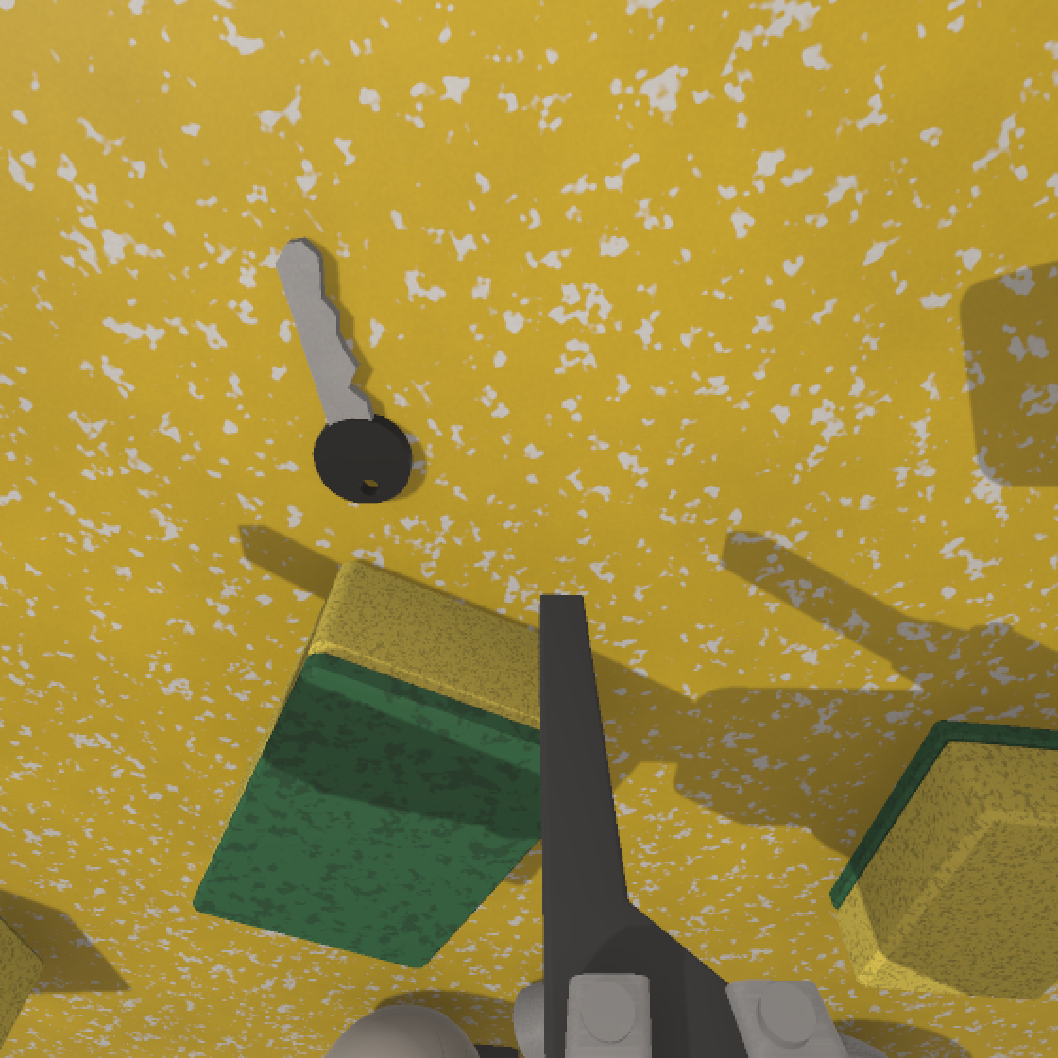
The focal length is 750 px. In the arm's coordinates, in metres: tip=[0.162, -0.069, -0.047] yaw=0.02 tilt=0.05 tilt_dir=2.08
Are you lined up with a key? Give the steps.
Key: at (346, 407)
Going straight down, the gripper lands at: (298, 446)
Offset right in the image ≈ 0.012 m
Offset up in the image ≈ 0.011 m
Image right, in the arm's axes = (cos(yaw), sin(yaw)) = (cos(0.02), sin(0.02)) = (1.000, 0.020)
Image up, in the arm's axes = (-sin(yaw), cos(yaw)) = (-0.020, 1.000)
Move = offset right · image right + offset up · image up = 0.012 · (1.000, 0.020) + 0.011 · (-0.020, 1.000) = (0.012, 0.011) m
Goal = tip + move = (0.162, -0.069) + (0.012, 0.011) = (0.174, -0.058) m
Distance to move = √(0.012² + 0.011²) = 0.016 m
Lined up (within 0.02 m)? 0.016 < 0.02, so yes
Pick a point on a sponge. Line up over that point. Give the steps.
Sponge: at (386, 777)
Going straight down, the gripper lands at: (298, 446)
Offset right in the image ≈ 0.019 m
Offset up in the image ≈ -0.059 m
Image right, in the arm's axes = (cos(yaw), sin(yaw)) = (cos(0.02), sin(0.02)) = (1.000, 0.020)
Image up, in the arm's axes = (-sin(yaw), cos(yaw)) = (-0.020, 1.000)
Move = offset right · image right + offset up · image up = 0.019 · (1.000, 0.020) + (-0.059) · (-0.020, 1.000) = (0.020, -0.059) m
Goal = tip + move = (0.162, -0.069) + (0.020, -0.059) = (0.182, -0.128) m
Distance to move = √(0.020² + (-0.059)²) = 0.062 m
Lined up before the move (within 0.02 m)? 0.062 ≥ 0.02, so no
